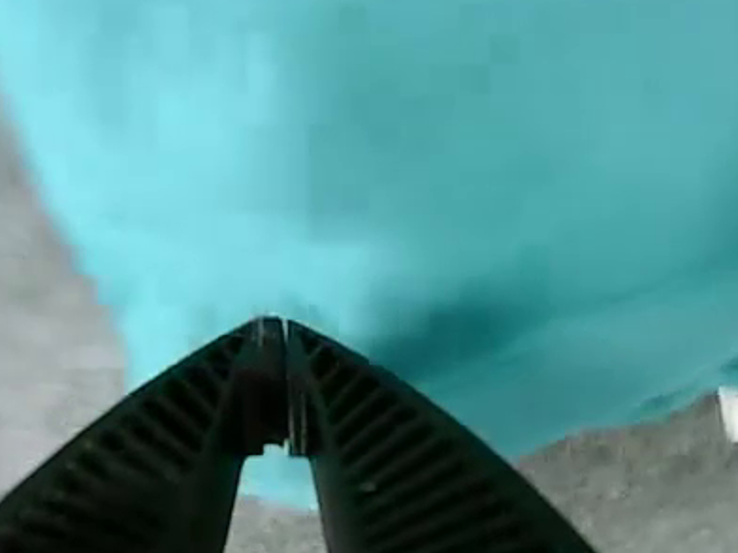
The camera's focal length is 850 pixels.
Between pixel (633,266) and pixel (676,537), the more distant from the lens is pixel (676,537).
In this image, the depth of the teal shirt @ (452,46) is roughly 15.2 centimeters.
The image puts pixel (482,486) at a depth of 9.7 centimeters.
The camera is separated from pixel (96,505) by 9.2 centimeters.
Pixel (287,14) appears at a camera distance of 15.0 centimeters.
